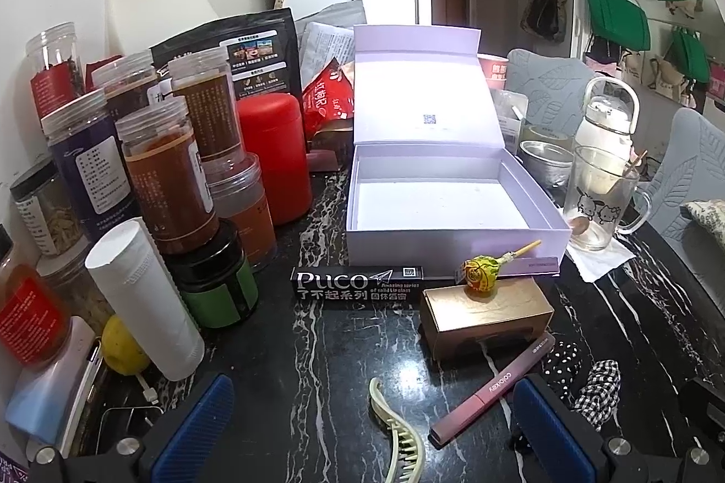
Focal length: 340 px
- To head to the black PUCO carton near <342, 281>, should the red canister move down or up in the image?
= down
- Is the black PUCO carton near <342, 281> thinner than 0.02 m across? (Y/N)
= N.
